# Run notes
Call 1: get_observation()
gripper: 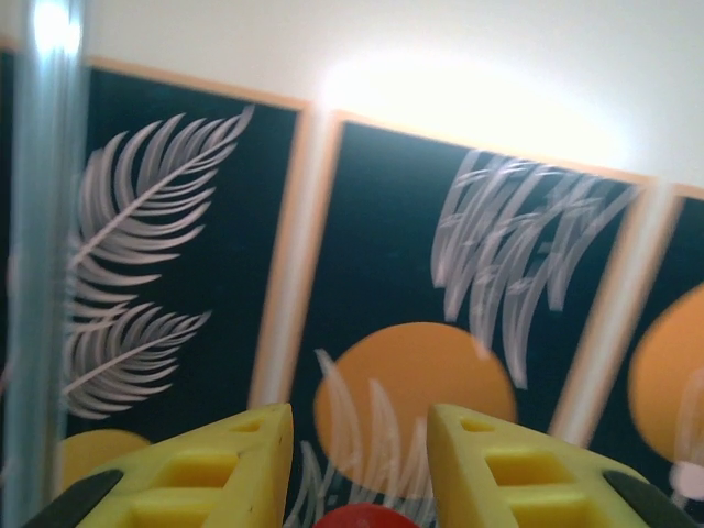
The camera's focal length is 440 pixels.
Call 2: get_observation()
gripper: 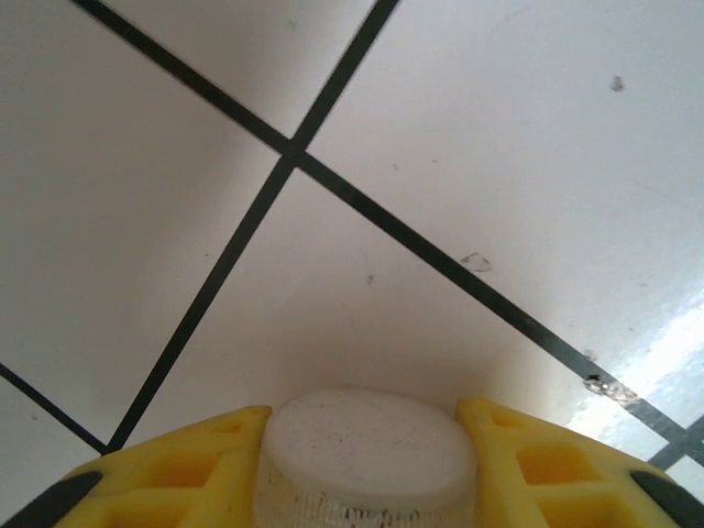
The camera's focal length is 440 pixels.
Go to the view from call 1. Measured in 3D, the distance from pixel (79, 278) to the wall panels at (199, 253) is 14 cm.
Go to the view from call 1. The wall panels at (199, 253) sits 47 cm from the camera.
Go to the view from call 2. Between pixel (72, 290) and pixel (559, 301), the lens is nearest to pixel (559, 301).
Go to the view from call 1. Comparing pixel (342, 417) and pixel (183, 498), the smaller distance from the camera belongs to pixel (183, 498).
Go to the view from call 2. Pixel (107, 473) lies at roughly 6 cm from the camera.
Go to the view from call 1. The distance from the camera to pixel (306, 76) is 43 cm.
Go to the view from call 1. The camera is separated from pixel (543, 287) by 46 cm.
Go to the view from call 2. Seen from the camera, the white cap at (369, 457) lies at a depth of 7 cm.
